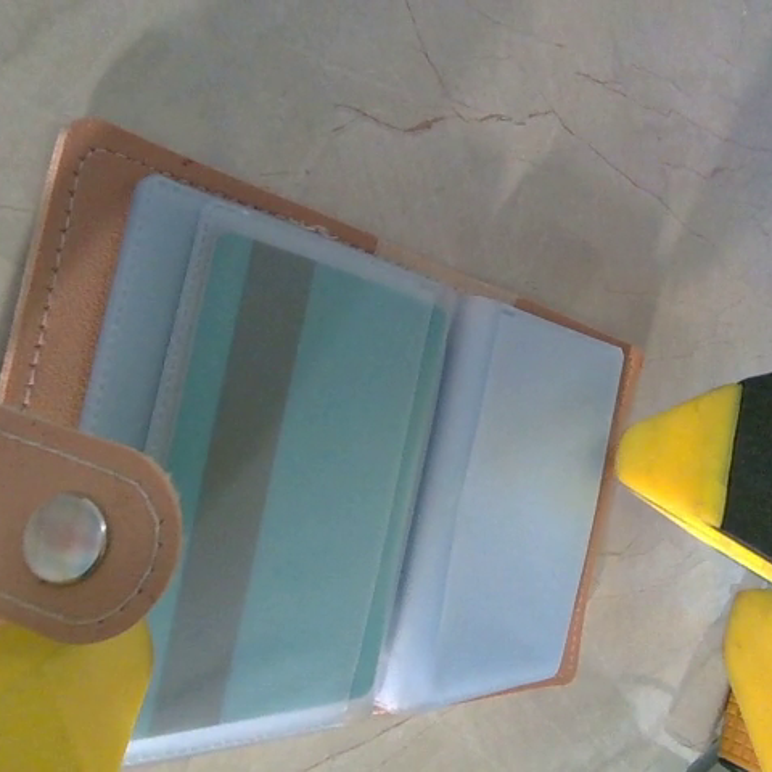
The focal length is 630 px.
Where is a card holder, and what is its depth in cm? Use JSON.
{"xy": [86, 242], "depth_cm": 9.6}
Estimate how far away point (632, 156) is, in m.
0.194
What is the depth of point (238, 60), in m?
0.112
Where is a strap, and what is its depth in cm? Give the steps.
Location: (53, 515)
Edge pixels: (1, 615), (65, 428)
Span in the image = √((65 - 1)² + (615 - 428)²) = 198 px
Real span ≈ 2.1 cm
Depth = focal length · real span / span in the image = 630 · 2.1 / 198 = 6.7 cm
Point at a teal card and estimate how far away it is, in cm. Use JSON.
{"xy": [304, 483], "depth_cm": 11.8}
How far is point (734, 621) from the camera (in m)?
0.092
